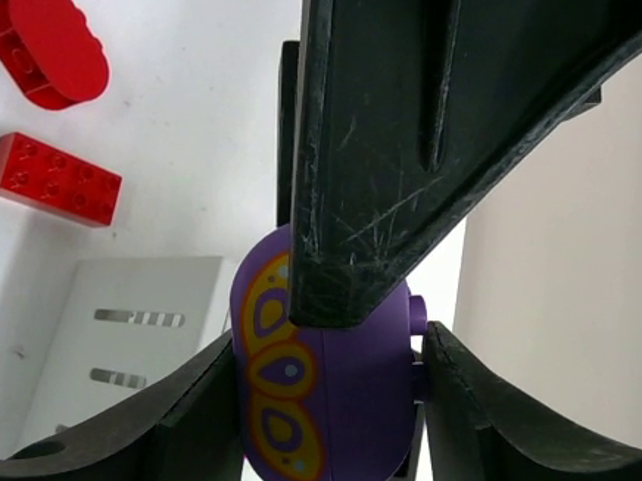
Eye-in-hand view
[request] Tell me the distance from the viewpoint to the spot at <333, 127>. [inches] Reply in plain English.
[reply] Relative to the camera, the spot at <333, 127> sits at a depth of 3.6 in.
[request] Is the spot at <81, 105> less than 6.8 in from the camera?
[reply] nope
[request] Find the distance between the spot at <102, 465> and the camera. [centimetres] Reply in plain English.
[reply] The spot at <102, 465> has a depth from the camera of 6.7 cm.
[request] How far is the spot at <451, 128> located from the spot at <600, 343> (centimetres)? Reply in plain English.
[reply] The segment joining the spot at <451, 128> and the spot at <600, 343> has a length of 64.5 cm.
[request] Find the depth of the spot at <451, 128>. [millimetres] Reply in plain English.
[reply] The depth of the spot at <451, 128> is 93 mm.
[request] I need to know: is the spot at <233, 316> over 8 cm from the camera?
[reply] yep
